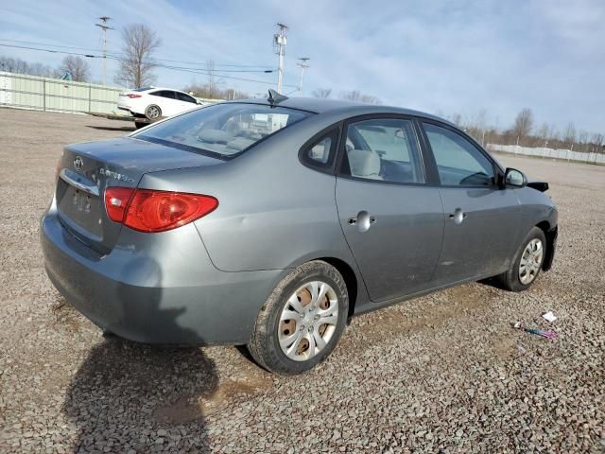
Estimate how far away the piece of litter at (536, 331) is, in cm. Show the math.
Edge pixels: (512, 324), (555, 336)
Physical span ~ 35.1 cm
Span in the image = sqrt((555 - 512)**2 + (336 - 324)**2) = 45 px
Focal length ~ 500 px
Distance = focal length * physical span / span in the image = 500 * 35.1 / 45 = 390.0 cm
